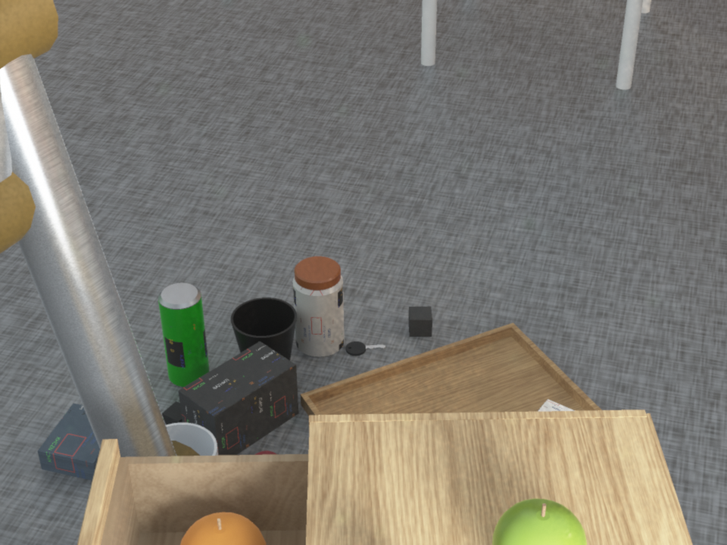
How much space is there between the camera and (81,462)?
1.345m

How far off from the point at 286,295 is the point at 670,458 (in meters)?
0.579

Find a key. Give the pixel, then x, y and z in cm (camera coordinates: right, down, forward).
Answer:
(360, 348), at (-0.4, 10.2, 155.2)

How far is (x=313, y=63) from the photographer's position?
228.9cm

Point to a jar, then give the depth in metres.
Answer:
(319,306), 1.487 metres

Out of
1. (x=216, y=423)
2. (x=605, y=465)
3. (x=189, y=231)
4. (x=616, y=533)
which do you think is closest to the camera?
(x=616, y=533)

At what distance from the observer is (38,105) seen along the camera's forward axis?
0.942 metres

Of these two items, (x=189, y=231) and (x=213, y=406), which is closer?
(x=213, y=406)

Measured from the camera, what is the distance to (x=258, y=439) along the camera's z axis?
1411mm

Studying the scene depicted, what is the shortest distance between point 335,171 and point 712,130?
67.8 centimetres

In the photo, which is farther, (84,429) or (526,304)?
(526,304)

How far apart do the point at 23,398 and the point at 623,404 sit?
2.492 ft

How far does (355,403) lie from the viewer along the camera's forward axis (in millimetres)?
1463

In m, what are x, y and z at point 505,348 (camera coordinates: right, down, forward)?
(0.189, 0.102, 1.551)

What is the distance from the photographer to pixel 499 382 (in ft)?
4.901

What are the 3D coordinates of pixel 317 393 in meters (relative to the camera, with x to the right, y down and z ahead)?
(-0.057, 0.151, 1.458)

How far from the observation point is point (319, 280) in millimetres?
1470

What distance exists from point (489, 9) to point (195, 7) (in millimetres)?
636

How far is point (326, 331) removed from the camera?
1.512 meters
